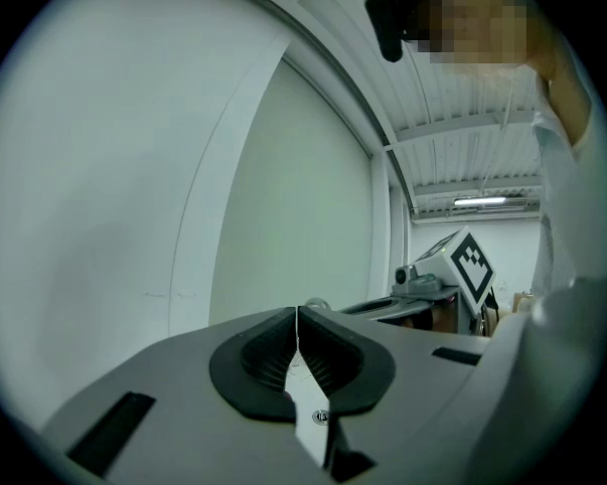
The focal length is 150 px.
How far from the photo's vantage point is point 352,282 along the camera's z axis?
119.0 centimetres

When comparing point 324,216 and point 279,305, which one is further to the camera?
point 324,216

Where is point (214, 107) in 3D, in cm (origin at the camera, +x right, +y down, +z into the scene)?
(-24.2, -37.6, 29.4)

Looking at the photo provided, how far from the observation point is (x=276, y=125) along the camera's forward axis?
63.8cm

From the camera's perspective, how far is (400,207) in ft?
7.567

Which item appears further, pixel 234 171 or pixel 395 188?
pixel 395 188

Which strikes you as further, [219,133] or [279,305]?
[279,305]

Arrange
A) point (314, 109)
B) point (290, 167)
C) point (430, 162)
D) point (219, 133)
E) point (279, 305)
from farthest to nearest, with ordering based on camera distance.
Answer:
1. point (430, 162)
2. point (314, 109)
3. point (290, 167)
4. point (279, 305)
5. point (219, 133)

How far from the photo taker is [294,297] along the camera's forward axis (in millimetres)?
710

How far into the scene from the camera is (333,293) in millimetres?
971

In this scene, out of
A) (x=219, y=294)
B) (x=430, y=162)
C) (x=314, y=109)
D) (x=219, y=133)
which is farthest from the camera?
(x=430, y=162)

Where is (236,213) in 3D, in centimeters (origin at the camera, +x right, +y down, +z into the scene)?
(-24.1, -10.2, 50.8)

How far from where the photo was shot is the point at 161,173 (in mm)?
229

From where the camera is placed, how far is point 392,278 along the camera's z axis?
218.9cm

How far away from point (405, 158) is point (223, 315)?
9.094 feet

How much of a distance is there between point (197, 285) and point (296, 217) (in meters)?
0.530

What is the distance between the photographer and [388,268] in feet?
4.913

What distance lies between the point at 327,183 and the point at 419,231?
468.6 centimetres

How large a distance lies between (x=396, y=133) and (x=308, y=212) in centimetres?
186.4

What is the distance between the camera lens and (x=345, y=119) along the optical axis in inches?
48.20

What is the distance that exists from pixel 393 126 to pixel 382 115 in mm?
446

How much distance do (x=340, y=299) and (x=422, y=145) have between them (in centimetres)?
237.7

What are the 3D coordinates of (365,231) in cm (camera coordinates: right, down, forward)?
(61.0, -10.2, 142.5)
